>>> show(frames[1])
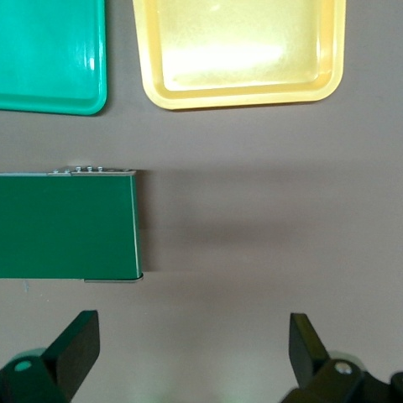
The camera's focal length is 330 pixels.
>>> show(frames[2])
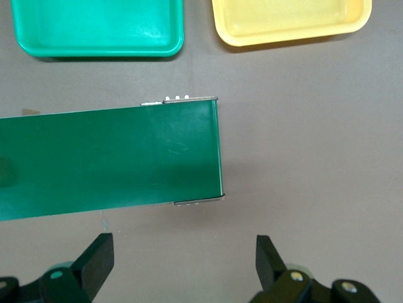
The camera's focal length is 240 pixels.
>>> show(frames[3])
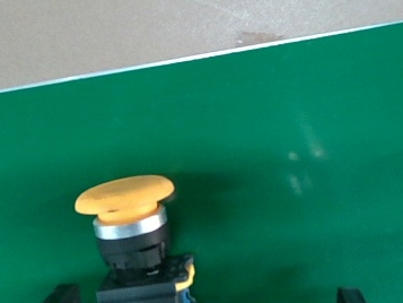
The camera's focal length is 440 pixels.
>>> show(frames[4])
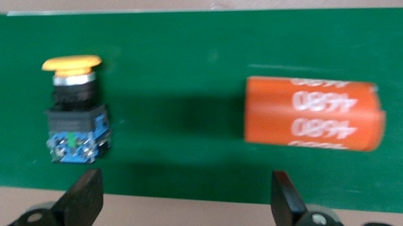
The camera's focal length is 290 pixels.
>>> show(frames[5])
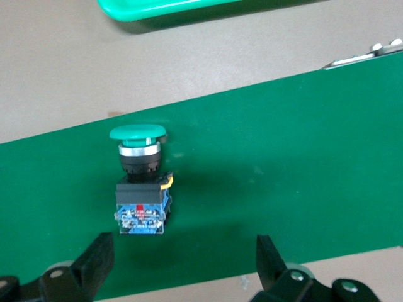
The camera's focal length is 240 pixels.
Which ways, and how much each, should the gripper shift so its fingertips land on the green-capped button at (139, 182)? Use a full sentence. The end effector reaches the green-capped button at (139, 182) with its fingertips after moving 3 cm left, 4 cm up and 1 cm forward.
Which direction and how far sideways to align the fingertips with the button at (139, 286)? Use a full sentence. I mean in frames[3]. Relative to the jaws, the side-to-side position of the button at (139, 286) is 3 cm left.
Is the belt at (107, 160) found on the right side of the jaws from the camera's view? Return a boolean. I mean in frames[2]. False
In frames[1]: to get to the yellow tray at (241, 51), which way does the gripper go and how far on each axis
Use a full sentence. The three-part move needed to put the fingertips on the yellow tray at (241, 51) is 5 cm right, 23 cm up and 31 cm forward.
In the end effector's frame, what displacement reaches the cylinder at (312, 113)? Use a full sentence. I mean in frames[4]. Expressed in the hand's own frame, the displacement to the cylinder at (312, 113) is 8 cm right, 3 cm up and 2 cm forward.
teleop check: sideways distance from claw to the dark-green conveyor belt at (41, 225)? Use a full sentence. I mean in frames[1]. The arm's lateral step to align the jaws with the dark-green conveyor belt at (41, 225) is 23 cm left.
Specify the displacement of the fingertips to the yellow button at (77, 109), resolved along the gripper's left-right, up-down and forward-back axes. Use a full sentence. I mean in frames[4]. Using the gripper's own axes, the move from the fingertips to the yellow button at (77, 109) is 9 cm left, 3 cm up and 5 cm forward.
